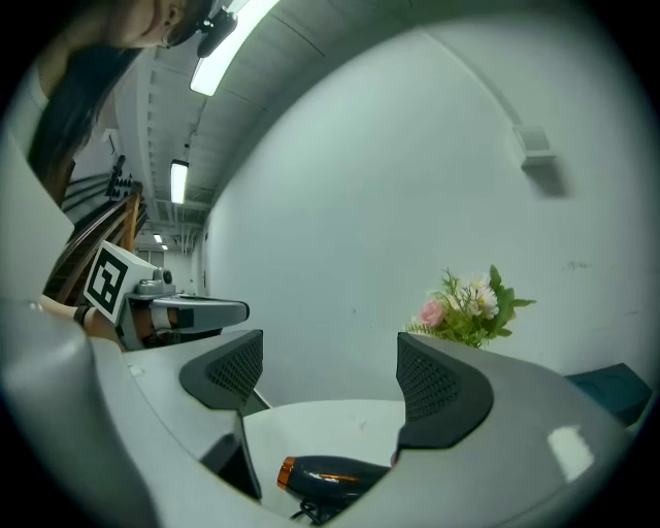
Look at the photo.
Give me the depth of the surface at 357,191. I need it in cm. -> The estimated depth of the surface at 357,191 from the camera is 45.5 cm.
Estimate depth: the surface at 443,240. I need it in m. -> The surface at 443,240 has a depth from the camera of 0.302 m.
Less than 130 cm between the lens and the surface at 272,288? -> yes
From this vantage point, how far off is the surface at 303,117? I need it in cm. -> The surface at 303,117 has a depth from the camera of 66.9 cm.
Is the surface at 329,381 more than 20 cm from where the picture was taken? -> yes
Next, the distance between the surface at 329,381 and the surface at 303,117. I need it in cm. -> Measured point to point, the surface at 329,381 and the surface at 303,117 are 125.6 cm apart.
